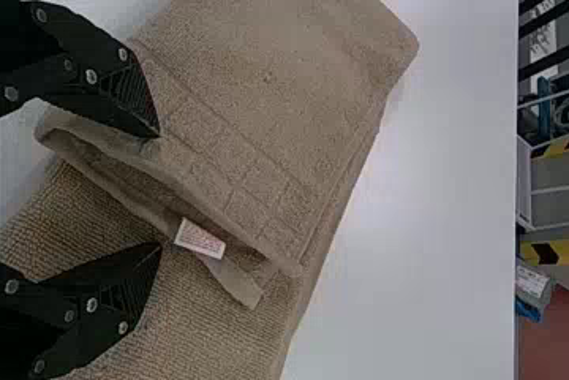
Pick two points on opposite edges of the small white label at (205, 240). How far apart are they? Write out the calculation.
Real size ≈ 2.7 cm
Edges: (179, 230), (224, 248)
Size in the image = sqrt((224 - 179)^2 + (248 - 230)^2) = 48 px
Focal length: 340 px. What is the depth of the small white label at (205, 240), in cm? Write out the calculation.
Depth = focal length * real size / size in the image = 340 * 2.7 / 48 = 19.1 cm
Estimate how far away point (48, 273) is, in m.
0.168
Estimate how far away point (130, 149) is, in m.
0.176
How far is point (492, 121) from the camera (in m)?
0.427
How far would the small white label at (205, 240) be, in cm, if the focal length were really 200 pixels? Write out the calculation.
Depth = focal length * real size / size in the image = 200 * 2.7 / 48 = 11.2 cm
